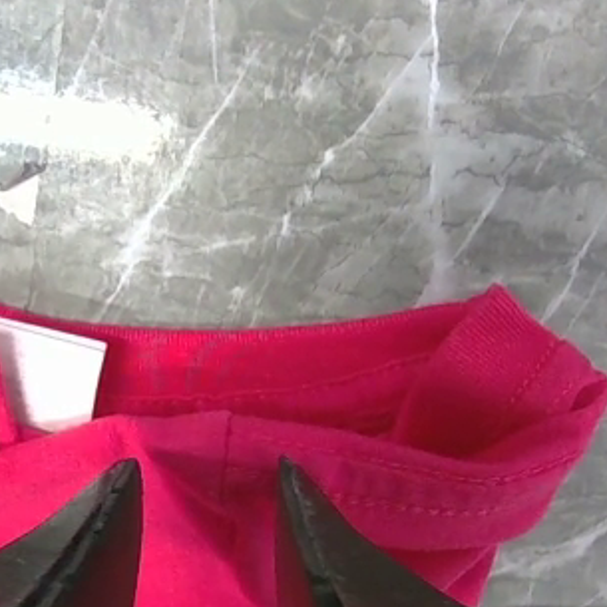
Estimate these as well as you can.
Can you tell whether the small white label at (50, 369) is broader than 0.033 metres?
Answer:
Nope
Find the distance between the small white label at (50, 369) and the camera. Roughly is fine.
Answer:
The small white label at (50, 369) sits 16 centimetres from the camera.
